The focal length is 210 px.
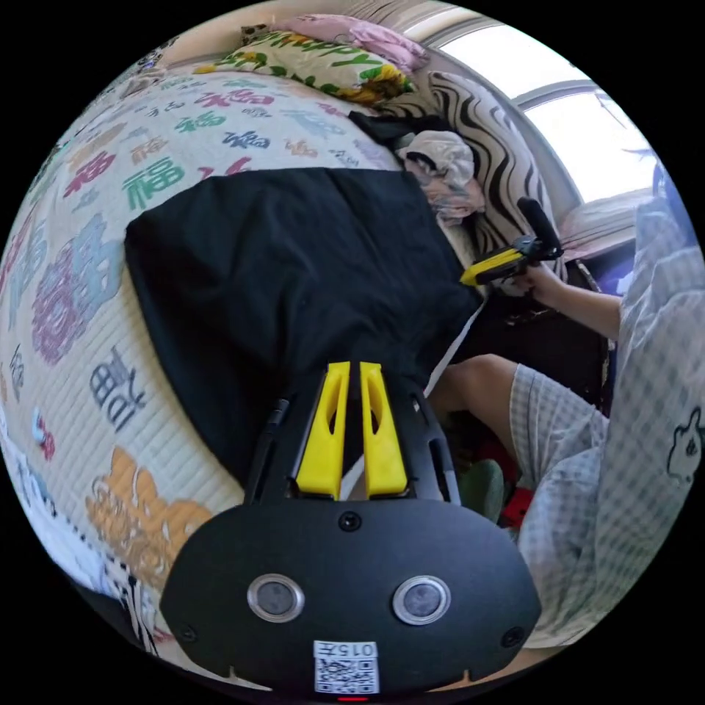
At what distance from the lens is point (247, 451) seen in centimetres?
19.5

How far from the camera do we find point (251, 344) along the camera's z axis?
0.19m

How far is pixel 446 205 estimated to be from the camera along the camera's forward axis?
0.49 m

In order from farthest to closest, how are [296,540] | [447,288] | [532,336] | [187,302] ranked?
[532,336] → [447,288] → [187,302] → [296,540]

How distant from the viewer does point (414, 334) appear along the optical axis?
351 mm

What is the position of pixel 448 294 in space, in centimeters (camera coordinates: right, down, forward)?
(20.3, -14.4, 41.7)

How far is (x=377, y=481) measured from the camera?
0.06 m

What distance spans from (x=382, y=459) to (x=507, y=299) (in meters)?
0.84

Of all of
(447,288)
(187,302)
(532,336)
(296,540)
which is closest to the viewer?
(296,540)

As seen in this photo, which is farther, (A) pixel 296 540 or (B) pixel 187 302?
(B) pixel 187 302

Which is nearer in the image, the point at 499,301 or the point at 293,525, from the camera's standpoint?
the point at 293,525

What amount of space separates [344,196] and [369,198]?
2.06 inches

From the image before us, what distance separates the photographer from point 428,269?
0.39 m

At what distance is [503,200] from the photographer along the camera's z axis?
1.416 feet

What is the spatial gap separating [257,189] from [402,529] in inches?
12.97

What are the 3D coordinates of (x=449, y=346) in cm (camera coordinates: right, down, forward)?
(20.1, -3.0, 42.2)

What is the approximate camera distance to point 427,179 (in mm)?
465

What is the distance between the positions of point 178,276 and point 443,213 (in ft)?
2.23

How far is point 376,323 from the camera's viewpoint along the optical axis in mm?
302

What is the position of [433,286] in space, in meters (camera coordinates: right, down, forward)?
(0.160, -0.151, 0.394)

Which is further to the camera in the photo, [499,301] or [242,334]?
[499,301]

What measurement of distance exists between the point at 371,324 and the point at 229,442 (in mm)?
237

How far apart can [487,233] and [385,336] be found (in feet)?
1.98
